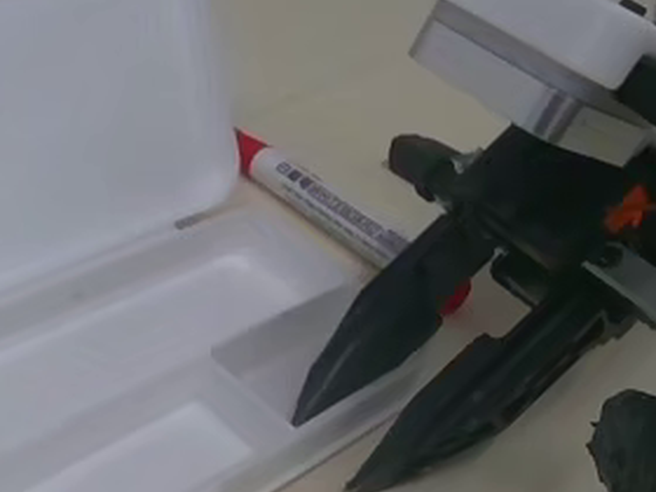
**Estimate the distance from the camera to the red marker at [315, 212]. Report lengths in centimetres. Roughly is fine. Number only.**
34

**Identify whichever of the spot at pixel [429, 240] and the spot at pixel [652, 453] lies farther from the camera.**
spot at pixel [429, 240]

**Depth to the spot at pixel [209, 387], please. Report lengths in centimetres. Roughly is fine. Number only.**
26

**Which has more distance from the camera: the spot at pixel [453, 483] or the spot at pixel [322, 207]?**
spot at pixel [322, 207]

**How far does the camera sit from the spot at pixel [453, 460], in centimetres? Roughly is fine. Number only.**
26

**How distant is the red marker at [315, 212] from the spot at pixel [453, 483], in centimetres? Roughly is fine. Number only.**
13

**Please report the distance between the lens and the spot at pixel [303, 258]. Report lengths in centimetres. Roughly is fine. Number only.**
32

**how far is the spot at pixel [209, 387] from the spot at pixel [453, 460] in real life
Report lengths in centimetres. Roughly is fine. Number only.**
7

